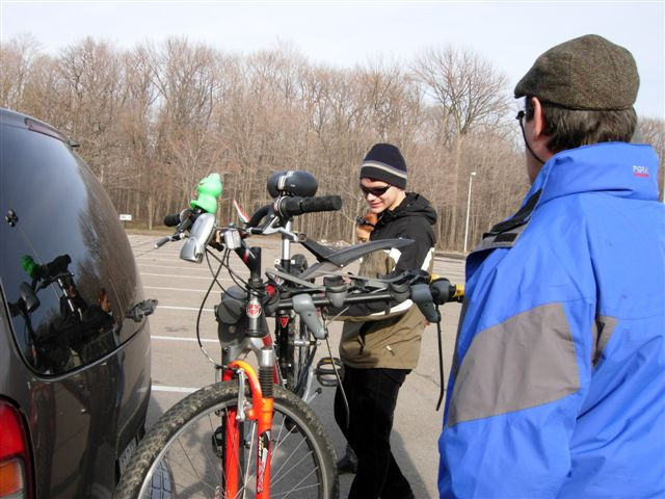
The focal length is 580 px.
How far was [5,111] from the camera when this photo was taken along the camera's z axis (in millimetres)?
1978

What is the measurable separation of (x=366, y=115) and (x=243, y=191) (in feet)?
33.9

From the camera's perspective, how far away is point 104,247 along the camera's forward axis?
2258 mm

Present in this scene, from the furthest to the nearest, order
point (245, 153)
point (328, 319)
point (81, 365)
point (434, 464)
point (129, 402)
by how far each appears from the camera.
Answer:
point (245, 153)
point (434, 464)
point (328, 319)
point (129, 402)
point (81, 365)

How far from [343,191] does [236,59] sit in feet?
61.6

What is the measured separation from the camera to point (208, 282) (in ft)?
41.8

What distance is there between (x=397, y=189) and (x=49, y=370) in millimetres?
2047

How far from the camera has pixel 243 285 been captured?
2.36 meters

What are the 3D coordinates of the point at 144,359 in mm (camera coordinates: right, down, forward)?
(-798, 466, 2467)

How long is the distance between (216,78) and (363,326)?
49.0 m

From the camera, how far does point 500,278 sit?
118 centimetres

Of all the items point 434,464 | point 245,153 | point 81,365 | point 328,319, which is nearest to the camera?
point 81,365

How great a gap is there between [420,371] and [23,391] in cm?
544

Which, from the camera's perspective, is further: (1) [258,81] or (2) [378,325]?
(1) [258,81]

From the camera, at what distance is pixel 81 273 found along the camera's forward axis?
1943mm

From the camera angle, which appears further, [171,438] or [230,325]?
[230,325]

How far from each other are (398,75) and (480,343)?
43721 mm

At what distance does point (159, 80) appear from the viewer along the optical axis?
162ft

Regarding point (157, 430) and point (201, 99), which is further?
point (201, 99)

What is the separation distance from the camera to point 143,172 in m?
46.9

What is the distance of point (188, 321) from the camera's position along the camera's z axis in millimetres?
8234

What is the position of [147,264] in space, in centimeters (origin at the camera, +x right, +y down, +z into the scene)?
(-478, 39, 1496)

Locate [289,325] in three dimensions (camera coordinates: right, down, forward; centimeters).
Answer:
(-22, 39, 296)
